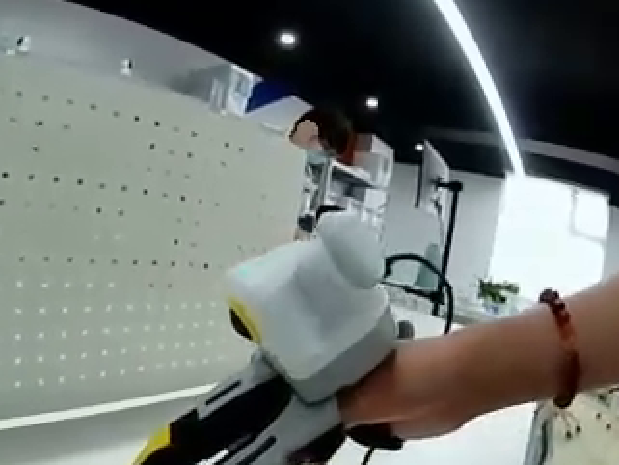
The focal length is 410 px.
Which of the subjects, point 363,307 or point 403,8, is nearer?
point 363,307

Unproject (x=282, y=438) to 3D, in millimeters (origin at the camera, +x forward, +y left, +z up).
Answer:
(177, 10, -97)

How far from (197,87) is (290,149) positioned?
9.263 feet

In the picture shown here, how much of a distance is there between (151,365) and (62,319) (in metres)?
0.137

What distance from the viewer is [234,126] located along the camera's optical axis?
1.650 ft

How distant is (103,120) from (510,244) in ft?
19.597

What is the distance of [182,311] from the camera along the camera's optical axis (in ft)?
1.538

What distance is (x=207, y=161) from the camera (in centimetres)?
47.5

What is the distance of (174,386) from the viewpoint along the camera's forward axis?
0.473 m

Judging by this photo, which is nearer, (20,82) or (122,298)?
(20,82)

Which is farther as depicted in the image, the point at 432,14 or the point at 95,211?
the point at 432,14

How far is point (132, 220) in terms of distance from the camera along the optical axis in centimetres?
40.0

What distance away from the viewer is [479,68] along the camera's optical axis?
2878 mm

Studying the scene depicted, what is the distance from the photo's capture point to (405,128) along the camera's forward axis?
17.677 feet

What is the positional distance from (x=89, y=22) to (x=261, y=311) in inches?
126.34

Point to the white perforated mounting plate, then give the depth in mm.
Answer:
(0, 244), 285 mm

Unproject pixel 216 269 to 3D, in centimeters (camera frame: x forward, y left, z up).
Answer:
(50.9, 11.7, -4.6)

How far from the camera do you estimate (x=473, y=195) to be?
5.796 metres
